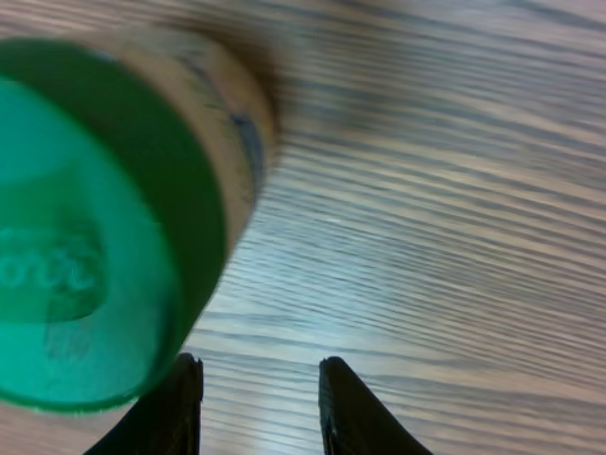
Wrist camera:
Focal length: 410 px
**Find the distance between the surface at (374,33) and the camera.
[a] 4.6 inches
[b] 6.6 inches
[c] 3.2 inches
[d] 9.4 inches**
[a] 4.6 inches

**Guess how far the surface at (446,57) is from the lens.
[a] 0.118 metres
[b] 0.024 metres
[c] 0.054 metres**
[a] 0.118 metres

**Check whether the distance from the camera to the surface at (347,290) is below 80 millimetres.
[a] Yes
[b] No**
[b] No

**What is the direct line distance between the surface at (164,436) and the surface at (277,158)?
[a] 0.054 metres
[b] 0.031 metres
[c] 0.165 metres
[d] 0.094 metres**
[d] 0.094 metres

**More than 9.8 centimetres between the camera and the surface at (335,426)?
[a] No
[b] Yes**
[a] No

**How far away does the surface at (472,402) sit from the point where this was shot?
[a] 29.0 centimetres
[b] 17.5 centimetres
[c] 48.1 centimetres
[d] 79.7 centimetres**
[b] 17.5 centimetres

